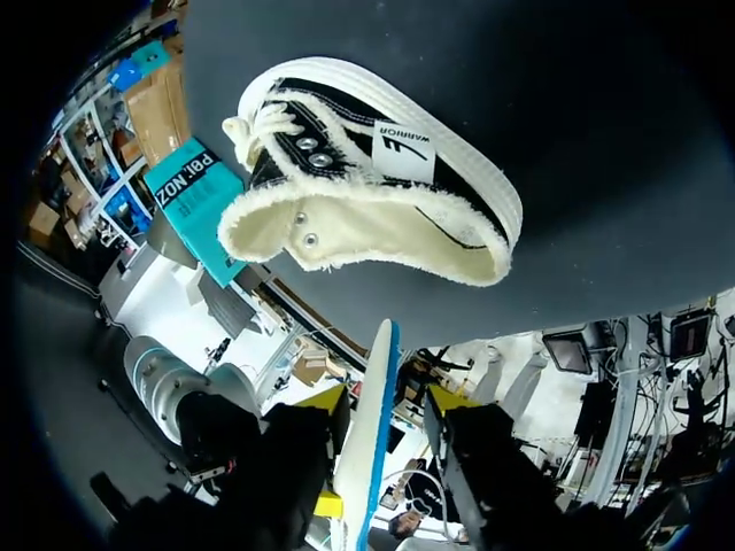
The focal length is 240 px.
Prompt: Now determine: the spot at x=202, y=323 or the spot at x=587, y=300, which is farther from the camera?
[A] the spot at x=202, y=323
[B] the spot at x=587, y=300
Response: [A]

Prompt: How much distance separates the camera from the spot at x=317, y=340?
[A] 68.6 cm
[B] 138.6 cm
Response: [B]

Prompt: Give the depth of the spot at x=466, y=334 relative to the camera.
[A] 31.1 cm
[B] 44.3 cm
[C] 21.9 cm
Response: [A]

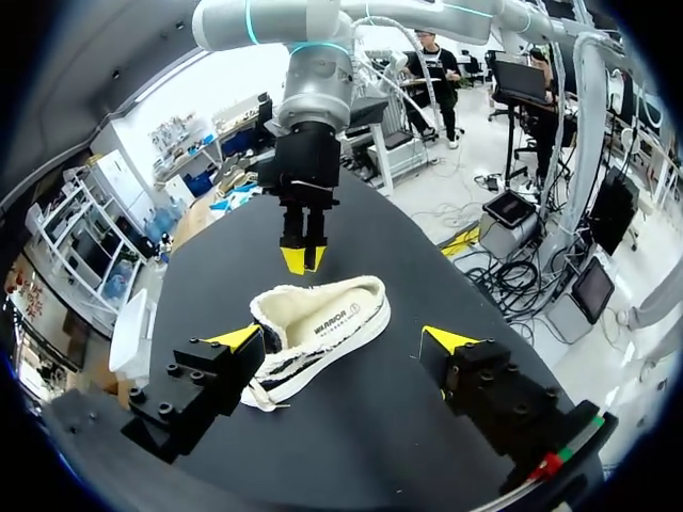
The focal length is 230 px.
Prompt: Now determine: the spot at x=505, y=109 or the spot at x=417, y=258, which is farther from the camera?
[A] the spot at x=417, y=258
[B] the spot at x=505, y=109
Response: [B]

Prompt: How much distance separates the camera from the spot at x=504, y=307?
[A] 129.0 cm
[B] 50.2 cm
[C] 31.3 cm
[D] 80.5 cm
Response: [D]

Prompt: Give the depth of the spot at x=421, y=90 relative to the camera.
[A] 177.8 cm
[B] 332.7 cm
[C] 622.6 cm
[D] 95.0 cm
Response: [A]

